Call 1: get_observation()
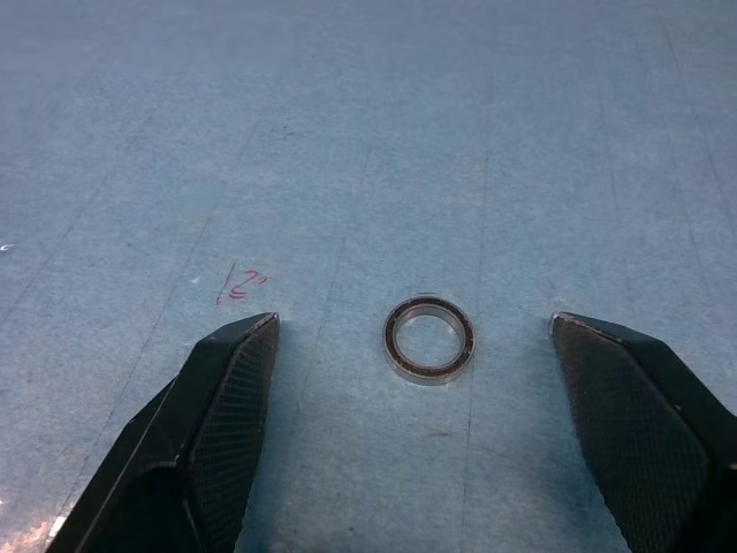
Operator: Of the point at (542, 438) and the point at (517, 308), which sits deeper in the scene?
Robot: the point at (517, 308)
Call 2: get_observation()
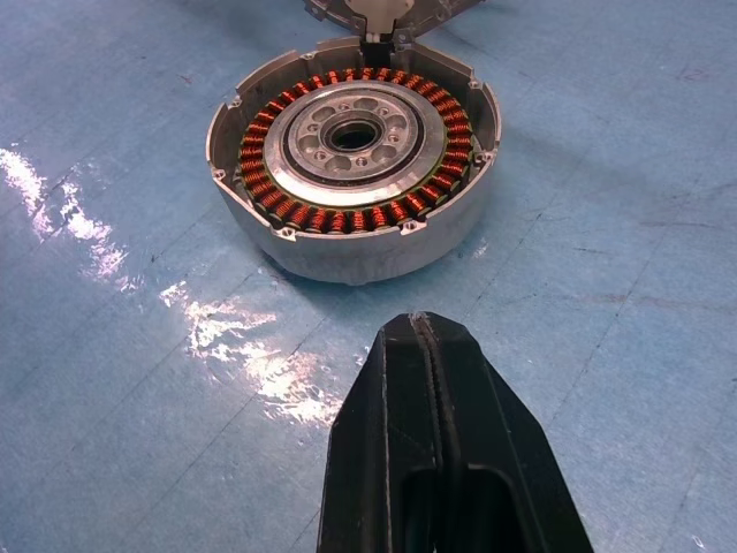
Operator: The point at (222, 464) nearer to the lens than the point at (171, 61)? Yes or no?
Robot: yes
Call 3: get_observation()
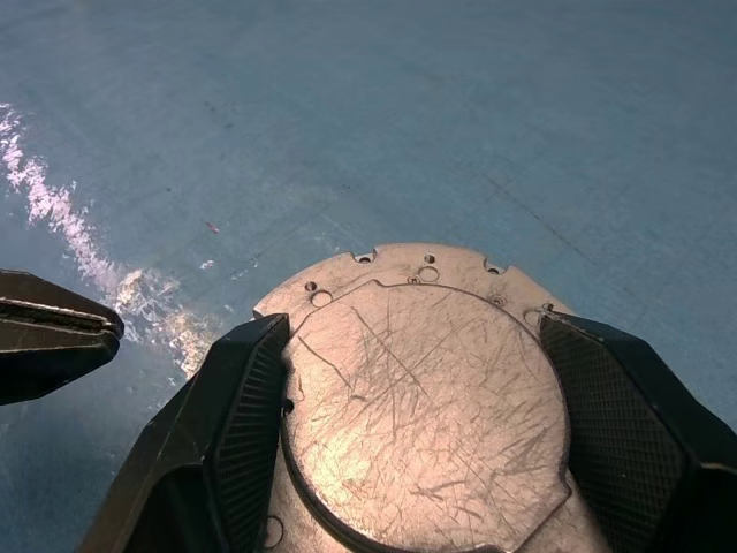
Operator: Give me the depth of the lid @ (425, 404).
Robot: About 3.4 inches.
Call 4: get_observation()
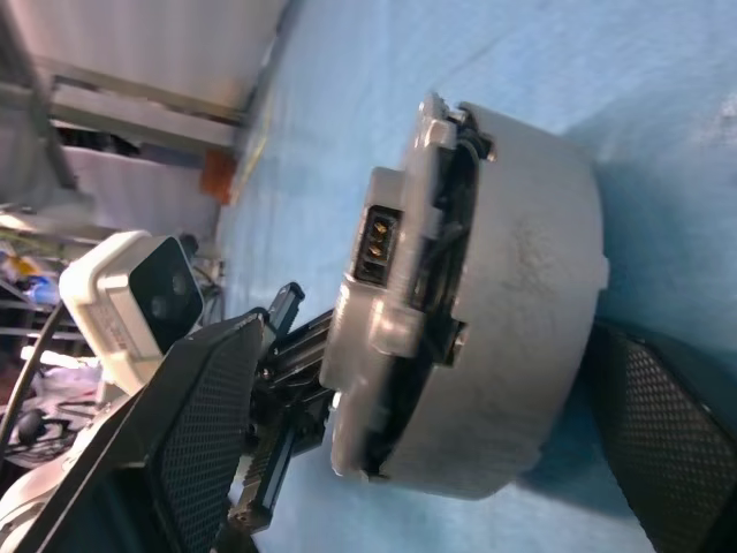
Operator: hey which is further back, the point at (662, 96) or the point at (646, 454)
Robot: The point at (662, 96).
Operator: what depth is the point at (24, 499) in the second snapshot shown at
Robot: The point at (24, 499) in the second snapshot shown sits about 5.4 inches away.
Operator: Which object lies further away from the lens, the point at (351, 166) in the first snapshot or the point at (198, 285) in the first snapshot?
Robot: The point at (351, 166) in the first snapshot, it's more distant.
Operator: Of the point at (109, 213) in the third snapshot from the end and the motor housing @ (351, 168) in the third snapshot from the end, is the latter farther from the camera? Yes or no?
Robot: no
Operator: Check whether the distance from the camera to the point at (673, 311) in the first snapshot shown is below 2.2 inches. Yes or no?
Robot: no
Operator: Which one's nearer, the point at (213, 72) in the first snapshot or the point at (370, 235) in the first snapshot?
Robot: The point at (370, 235) in the first snapshot is in front.
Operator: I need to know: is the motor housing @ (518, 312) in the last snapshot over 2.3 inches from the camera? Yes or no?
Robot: yes
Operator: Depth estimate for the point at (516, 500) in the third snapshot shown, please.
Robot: Close to 3.0 inches.
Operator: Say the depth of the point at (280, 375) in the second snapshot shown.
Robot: The depth is 5.8 inches.
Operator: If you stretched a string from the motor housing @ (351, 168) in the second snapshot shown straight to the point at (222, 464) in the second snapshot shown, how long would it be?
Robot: Looks like 4.0 inches.
